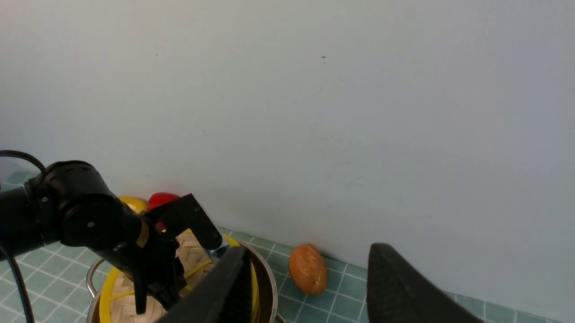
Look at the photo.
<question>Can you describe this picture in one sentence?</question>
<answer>A black robot arm reaches over a round metal container holding yellow and tan things, with an orange-brown object beside it on a surface in front of a plain pale wall.</answer>
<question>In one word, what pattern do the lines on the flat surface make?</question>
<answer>Grid</answer>
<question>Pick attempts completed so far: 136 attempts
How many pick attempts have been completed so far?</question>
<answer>136 attempts have been completed so far.</answer>
<question>what's the real distance the point at [536, 186] to the point at [472, 179]
Use inches.</question>
<answer>3.0</answer>
<question>If you stretched a string from the pot near [267, 286] straight to the point at [42, 242], how long would it be in inches?</question>
<answer>14.2</answer>
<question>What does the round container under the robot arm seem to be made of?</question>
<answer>It seems to be made of metal.</answer>
<question>Report the depth value at the point at [536, 186]. Use inches.</question>
<answer>20.8</answer>
<question>Please tell me the depth of the pot near [267, 286] as seen from the camera. Use inches.</question>
<answer>25.6</answer>
